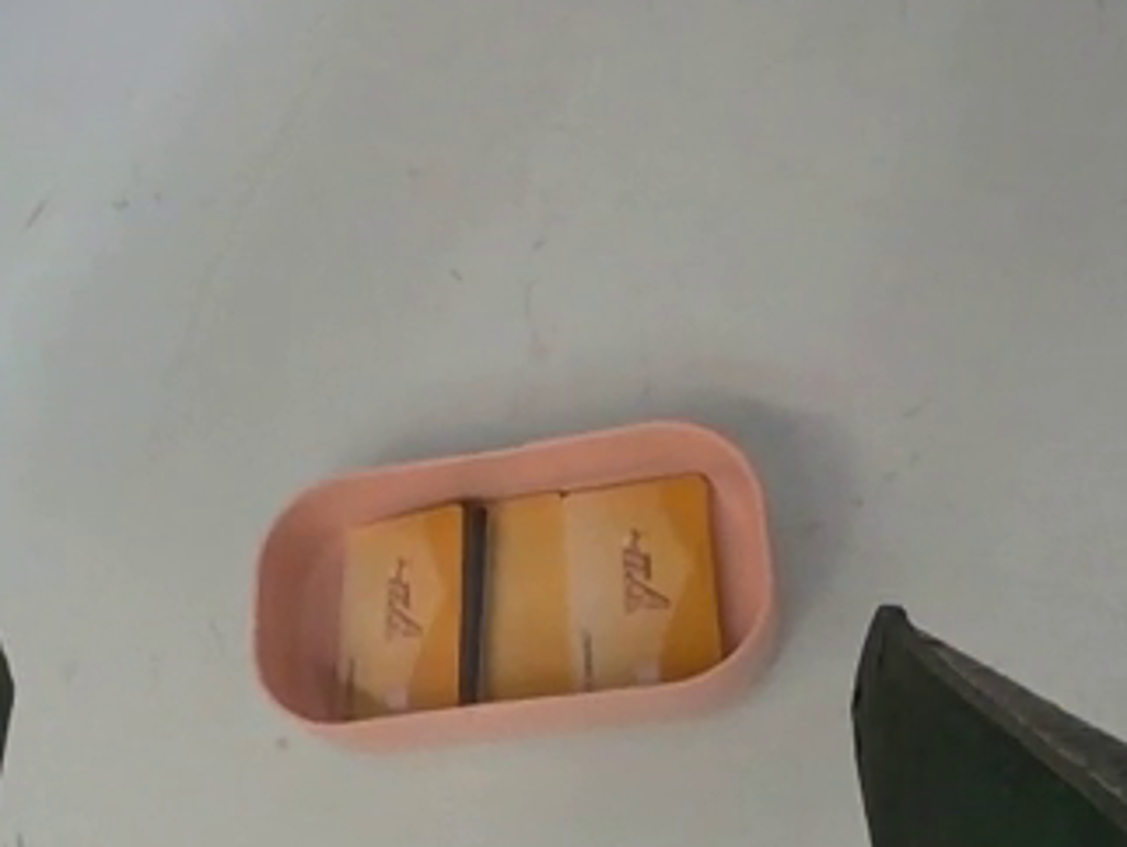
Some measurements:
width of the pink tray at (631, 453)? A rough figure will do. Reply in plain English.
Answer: The width of the pink tray at (631, 453) is 106 millimeters.
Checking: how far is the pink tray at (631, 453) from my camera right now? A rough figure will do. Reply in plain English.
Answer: Relative to the camera, the pink tray at (631, 453) sits at a depth of 563 millimeters.
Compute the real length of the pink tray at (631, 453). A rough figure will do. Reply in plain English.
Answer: Physically, the pink tray at (631, 453) is about 190 millimeters in length.
